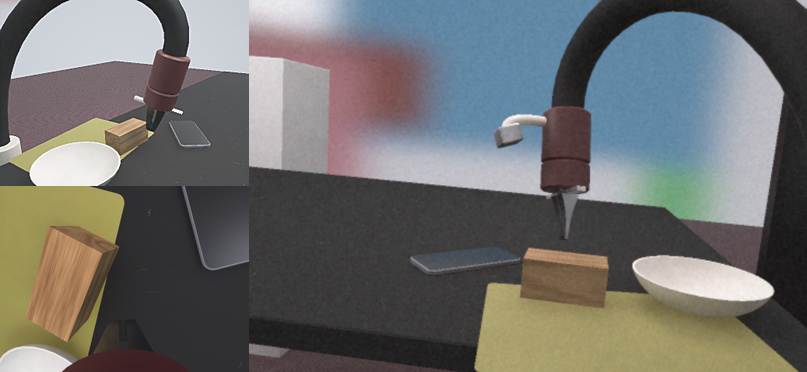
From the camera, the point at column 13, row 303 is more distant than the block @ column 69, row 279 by 93 millimeters.
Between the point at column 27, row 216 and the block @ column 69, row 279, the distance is 108 millimeters.
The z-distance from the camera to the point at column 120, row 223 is 174 millimeters.
